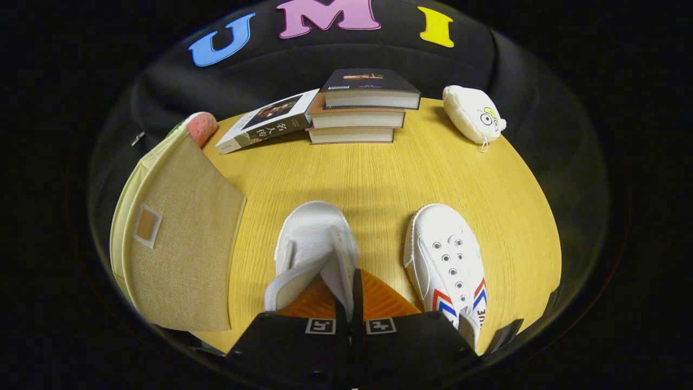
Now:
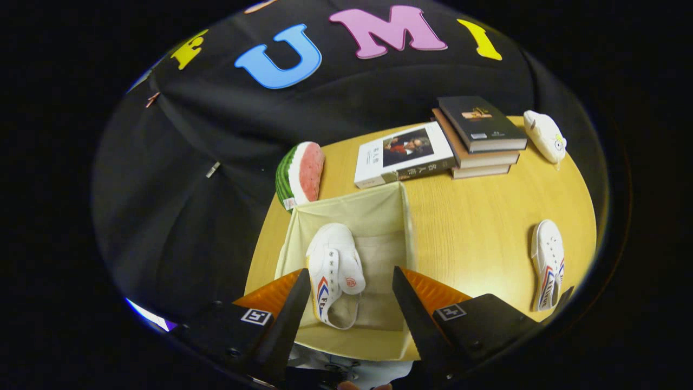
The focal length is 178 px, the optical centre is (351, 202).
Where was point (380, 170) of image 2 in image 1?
[237, 133]
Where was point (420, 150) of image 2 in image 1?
[280, 112]
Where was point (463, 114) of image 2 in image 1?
[347, 76]
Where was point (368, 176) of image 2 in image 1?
[225, 140]
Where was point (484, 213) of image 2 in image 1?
[332, 183]
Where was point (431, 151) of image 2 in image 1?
[287, 111]
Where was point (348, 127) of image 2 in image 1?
[252, 102]
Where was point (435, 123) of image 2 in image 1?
[317, 90]
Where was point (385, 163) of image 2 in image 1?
[245, 127]
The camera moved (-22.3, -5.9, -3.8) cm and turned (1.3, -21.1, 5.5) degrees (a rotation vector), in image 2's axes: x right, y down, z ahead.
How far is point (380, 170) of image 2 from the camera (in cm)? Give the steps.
Match in image 1: (237, 133)
Lens distortion: too large to triangulate
Estimated depth ~ 44.0 cm
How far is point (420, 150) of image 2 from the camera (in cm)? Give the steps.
Match in image 1: (280, 112)
Lens distortion: too large to triangulate
Estimated depth ~ 40.4 cm
